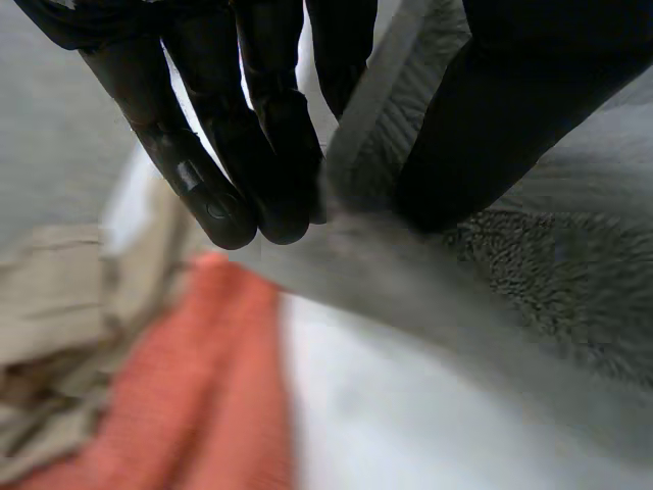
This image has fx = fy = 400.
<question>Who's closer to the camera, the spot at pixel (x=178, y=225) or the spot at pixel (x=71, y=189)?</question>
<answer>the spot at pixel (x=178, y=225)</answer>
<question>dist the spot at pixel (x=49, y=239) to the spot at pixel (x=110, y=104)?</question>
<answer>It's about 29.4cm.</answer>
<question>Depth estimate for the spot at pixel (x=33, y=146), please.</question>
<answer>Maybe 56.4cm.</answer>
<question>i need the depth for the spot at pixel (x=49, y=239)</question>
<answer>Close to 41.3cm.</answer>
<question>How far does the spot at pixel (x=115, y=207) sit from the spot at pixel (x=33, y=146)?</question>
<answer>Best guess: 13.3cm.</answer>
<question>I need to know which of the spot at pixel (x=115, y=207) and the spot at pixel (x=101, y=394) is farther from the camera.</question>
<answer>I'd go with the spot at pixel (x=115, y=207).</answer>
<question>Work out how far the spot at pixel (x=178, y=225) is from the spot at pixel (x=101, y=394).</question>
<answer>16.3cm or so.</answer>
